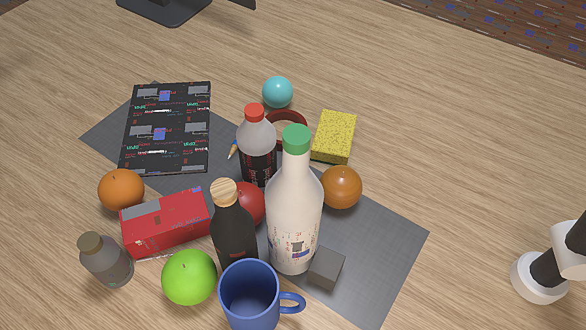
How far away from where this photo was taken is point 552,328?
58.7 centimetres

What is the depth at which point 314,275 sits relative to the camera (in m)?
0.596

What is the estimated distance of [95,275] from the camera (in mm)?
565

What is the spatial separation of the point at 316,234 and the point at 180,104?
44.7 centimetres

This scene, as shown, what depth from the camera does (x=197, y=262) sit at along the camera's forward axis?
0.561 meters

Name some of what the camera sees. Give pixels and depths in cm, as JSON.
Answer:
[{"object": "block", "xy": [326, 268], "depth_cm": 58.9}, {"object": "mug", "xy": [254, 296], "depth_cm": 60.3}, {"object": "bottle", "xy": [231, 224], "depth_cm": 48.5}]

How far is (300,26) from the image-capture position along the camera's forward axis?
3.334 ft

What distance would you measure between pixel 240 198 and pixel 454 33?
0.744 metres

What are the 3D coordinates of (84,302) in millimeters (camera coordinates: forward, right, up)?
(596, -316, -209)

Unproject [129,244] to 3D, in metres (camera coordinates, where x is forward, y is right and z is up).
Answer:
(0.596, -0.248, -0.120)

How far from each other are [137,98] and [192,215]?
35.2 centimetres

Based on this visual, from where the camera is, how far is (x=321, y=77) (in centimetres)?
90.3

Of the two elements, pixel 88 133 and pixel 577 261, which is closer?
pixel 577 261

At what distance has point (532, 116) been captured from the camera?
0.843m

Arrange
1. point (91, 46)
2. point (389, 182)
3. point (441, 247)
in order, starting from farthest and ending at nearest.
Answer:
point (91, 46) > point (389, 182) > point (441, 247)

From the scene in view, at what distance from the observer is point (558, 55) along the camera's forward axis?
2063 mm

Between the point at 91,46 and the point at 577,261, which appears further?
the point at 91,46

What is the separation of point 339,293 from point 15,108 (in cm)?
76.1
